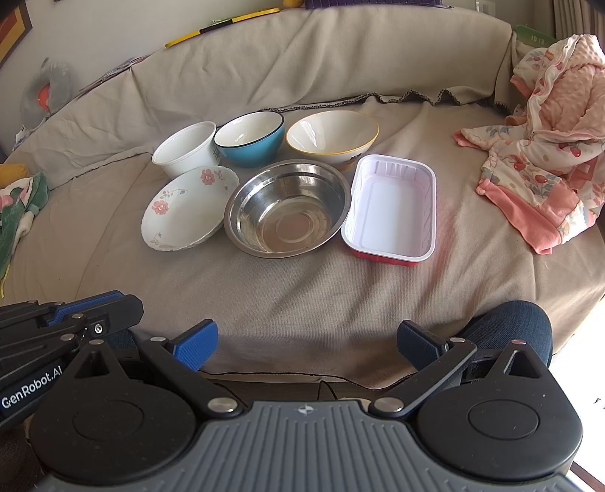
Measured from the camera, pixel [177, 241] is 42.8 centimeters away.
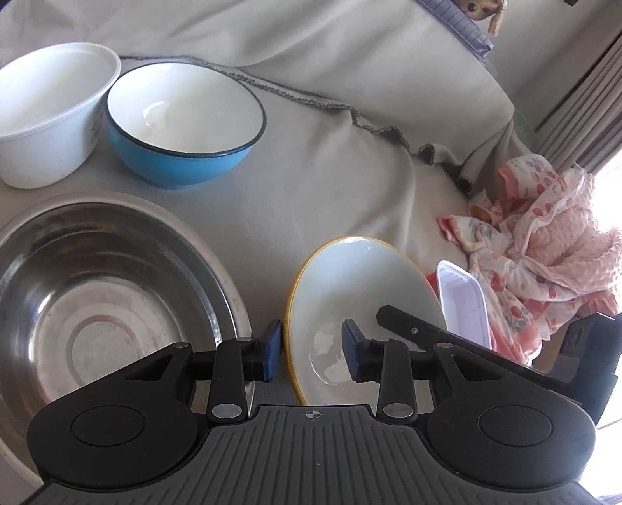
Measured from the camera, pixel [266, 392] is 18.5 centimeters away.
